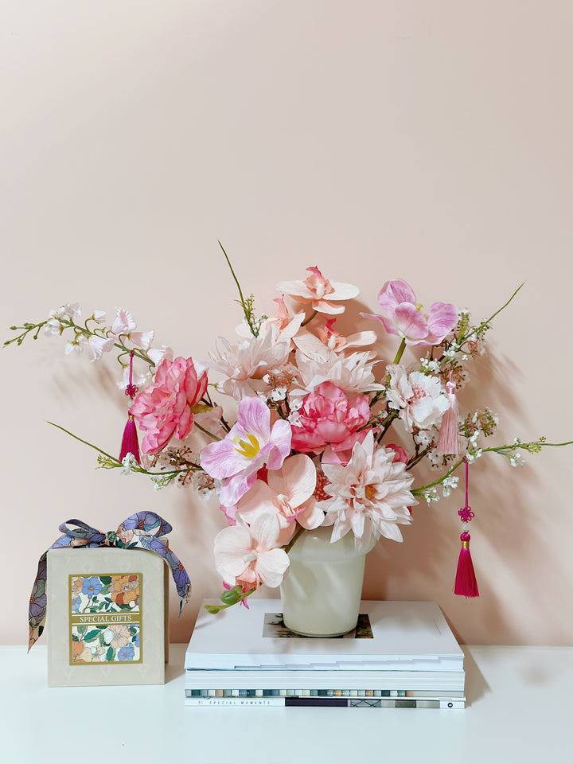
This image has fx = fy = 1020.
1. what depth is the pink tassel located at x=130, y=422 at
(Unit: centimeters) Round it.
Approximately 111 cm.
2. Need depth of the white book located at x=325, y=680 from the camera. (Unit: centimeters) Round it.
Approximately 103 cm.
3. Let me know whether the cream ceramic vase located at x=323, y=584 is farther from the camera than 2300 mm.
No.
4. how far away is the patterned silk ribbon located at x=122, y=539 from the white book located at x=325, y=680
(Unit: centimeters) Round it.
Approximately 26 cm.
